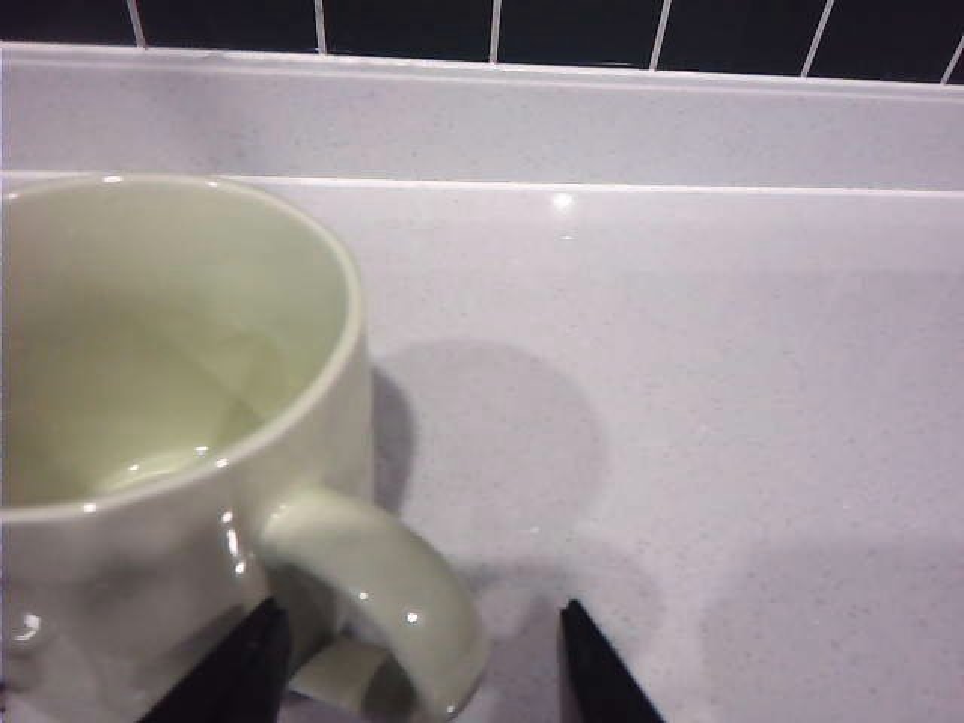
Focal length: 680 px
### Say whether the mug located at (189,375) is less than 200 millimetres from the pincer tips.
Yes.

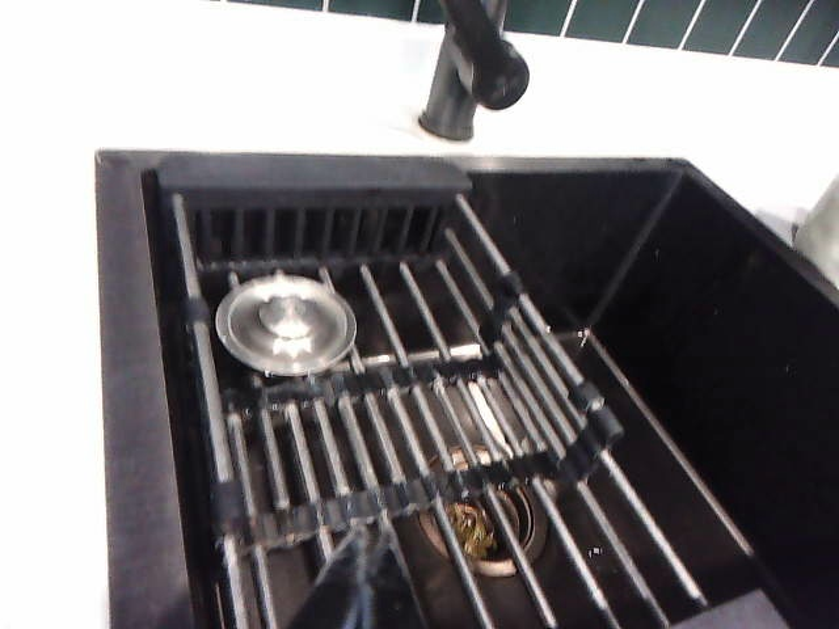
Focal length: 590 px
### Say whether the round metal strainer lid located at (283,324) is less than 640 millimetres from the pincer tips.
Yes.

